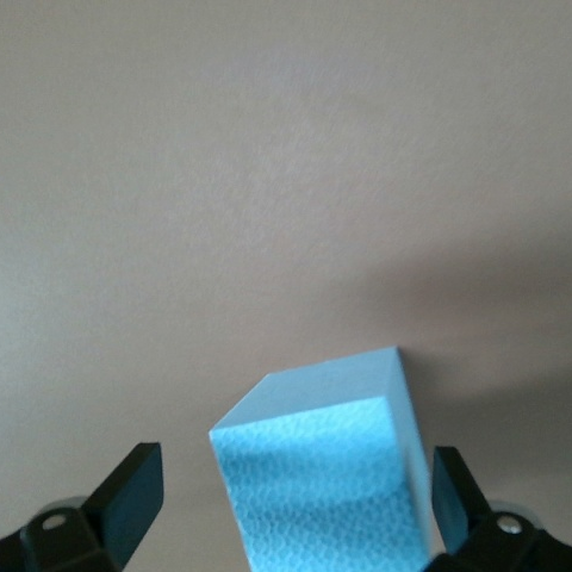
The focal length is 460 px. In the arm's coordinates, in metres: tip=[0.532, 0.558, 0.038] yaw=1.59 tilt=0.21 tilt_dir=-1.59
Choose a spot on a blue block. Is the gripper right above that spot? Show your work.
Blue block: pixel (323, 471)
Where the gripper would land: (301, 455)
Gap right in the picture: about 0.014 m
Gap up in the picture: about 0.009 m, ignoring height (the point only appears below the landing spot because of the viewpoint)
Picture right, in the arm's axes = (cos(yaw), sin(yaw)) = (cos(1.59), sin(1.59)) = (-0.019, 1.000)
Picture up, in the arm's axes = (-sin(yaw), cos(yaw)) = (-1.000, -0.019)
Move = gap right * picture right + gap up * picture up = 0.014 * (-0.019, 1.000) + 0.009 * (-1.000, -0.019) = (-0.009, 0.014) m
New position = tip + move = (0.532, 0.558) + (-0.009, 0.014) = (0.523, 0.572) m
Length of the move = sqrt((-0.009)^2 + 0.014^2) = 0.017 m
Lined up (within 0.02 m)? 0.017 < 0.02, so yes
